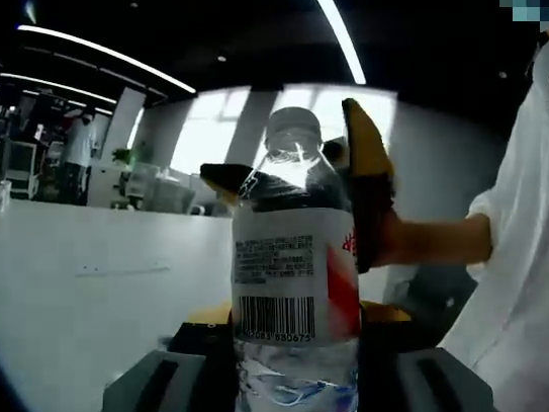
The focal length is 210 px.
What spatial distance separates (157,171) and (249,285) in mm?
3108

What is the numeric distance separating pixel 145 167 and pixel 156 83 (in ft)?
9.742

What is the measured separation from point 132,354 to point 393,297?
80.29 inches

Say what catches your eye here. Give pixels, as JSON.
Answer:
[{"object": "clear water bottle", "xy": [295, 299]}, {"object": "white table", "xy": [77, 299]}, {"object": "white coat", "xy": [532, 268]}]

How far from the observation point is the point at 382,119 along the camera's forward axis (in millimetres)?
2265

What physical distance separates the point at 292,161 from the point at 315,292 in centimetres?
5.8

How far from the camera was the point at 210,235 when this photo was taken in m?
1.035

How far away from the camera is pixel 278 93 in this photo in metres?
3.056

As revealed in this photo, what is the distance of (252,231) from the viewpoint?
8.3 cm

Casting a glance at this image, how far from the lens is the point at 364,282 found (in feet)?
3.110

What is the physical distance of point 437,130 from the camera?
191.0 centimetres

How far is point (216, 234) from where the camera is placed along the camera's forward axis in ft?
3.537

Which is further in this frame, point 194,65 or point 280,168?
point 194,65

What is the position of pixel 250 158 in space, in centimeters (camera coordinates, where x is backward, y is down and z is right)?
(-315.0, -71.0, -36.6)

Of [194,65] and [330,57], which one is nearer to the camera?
[330,57]

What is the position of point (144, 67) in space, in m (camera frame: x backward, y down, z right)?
(-2.862, -2.621, -2.516)

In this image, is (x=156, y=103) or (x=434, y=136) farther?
(x=156, y=103)

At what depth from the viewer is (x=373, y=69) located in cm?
226.7
